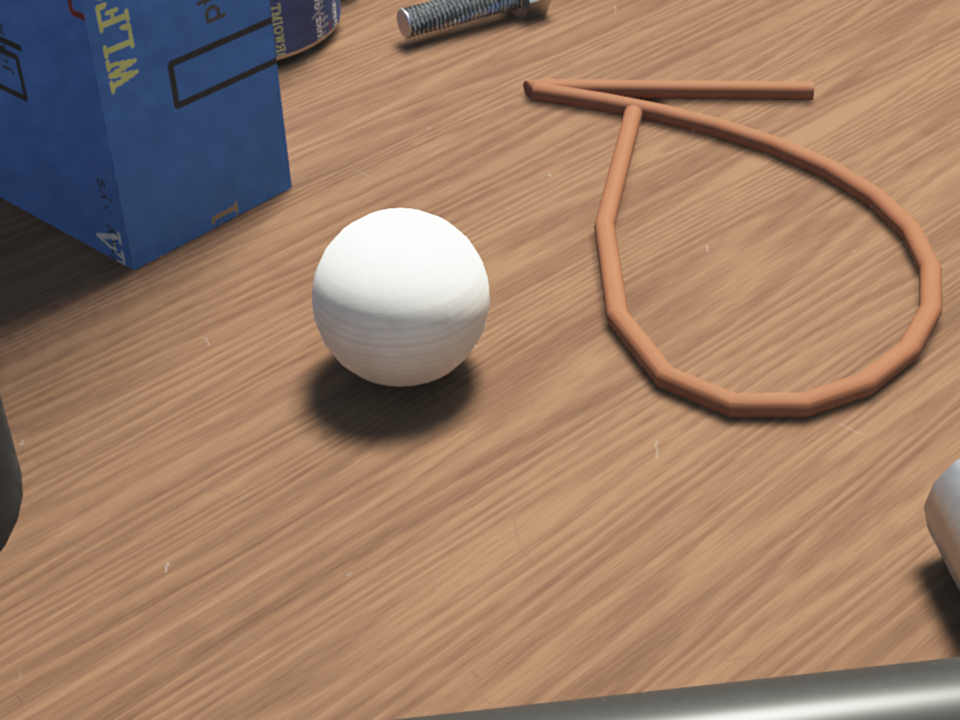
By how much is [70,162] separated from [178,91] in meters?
0.034

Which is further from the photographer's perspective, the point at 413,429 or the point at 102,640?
the point at 413,429

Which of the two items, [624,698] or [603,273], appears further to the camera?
[603,273]

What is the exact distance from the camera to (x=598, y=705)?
0.809 feet

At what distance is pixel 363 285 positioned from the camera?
333 millimetres

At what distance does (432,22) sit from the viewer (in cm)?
50.3

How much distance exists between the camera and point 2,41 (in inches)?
15.45

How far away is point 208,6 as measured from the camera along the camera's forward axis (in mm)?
387

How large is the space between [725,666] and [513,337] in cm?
11.3

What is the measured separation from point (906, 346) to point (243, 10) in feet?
0.601

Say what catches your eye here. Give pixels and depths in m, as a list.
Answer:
- ball [400, 297]: 0.331 m

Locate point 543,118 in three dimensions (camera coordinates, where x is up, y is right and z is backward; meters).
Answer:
(0.072, 0.019, -0.463)

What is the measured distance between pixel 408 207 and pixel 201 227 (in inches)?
2.19

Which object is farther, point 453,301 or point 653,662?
point 453,301

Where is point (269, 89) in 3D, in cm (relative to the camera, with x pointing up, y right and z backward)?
(7.1, -5.6, -41.3)

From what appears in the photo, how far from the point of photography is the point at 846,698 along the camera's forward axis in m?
0.245

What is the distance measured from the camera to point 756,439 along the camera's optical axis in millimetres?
338

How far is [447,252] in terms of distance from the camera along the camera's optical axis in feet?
1.107
